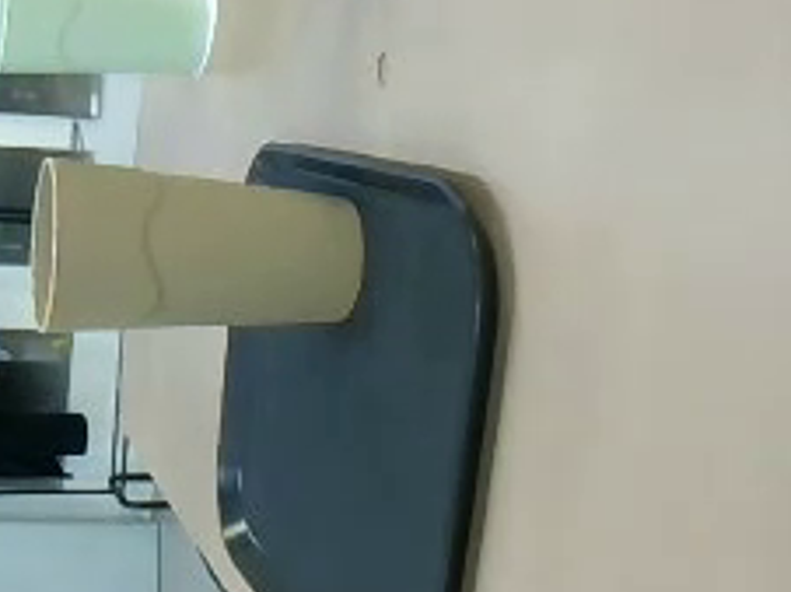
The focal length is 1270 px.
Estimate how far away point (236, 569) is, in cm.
78.3
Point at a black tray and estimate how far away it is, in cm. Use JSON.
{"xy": [355, 422], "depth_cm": 63.1}
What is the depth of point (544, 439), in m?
0.462
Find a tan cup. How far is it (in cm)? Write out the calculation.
Pixel: (138, 246)
Edges: (197, 180), (197, 324)
Size in pixels = 324 - 180 = 144 px
Actual size: about 6.9 cm
Depth = focal length * actual size / size in pixels = 1270 * 6.9 / 144 = 60.9 cm
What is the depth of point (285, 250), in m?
0.615
